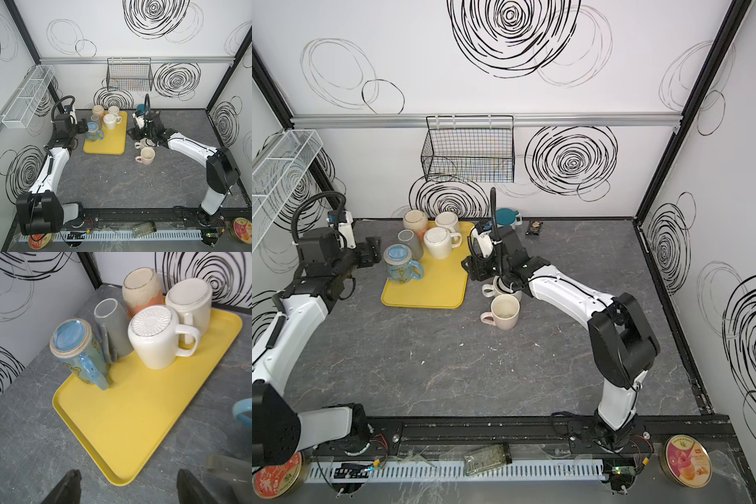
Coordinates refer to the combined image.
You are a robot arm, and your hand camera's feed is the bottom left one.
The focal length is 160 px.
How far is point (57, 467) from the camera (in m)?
0.317
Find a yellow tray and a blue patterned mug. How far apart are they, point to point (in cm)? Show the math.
Yellow tray: pixel (127, 417), depth: about 31.2 cm
Blue patterned mug: pixel (75, 350), depth: about 27.6 cm
Offset across the image: about 14.5 cm
Depth offset = 31.2 - 27.6 = 3.6 cm
Total distance = sqrt(offset across the image^2 + depth offset^2) = sqrt(14.5^2 + 3.6^2) = 14.9 cm
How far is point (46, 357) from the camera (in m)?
0.491
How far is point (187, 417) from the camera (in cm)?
27.9
